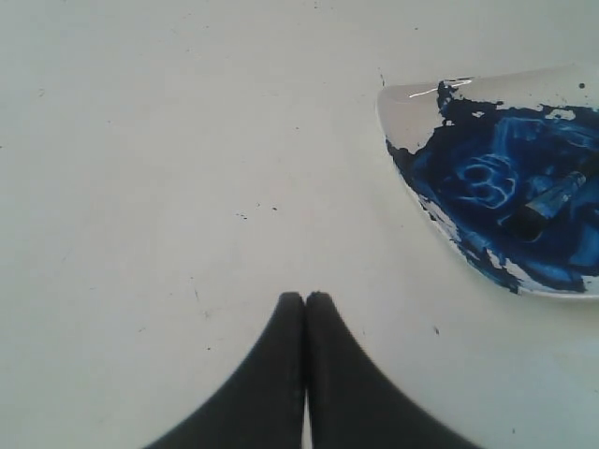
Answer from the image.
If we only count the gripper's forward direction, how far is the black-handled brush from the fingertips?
19.2 centimeters

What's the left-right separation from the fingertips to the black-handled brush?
15.8 centimeters right

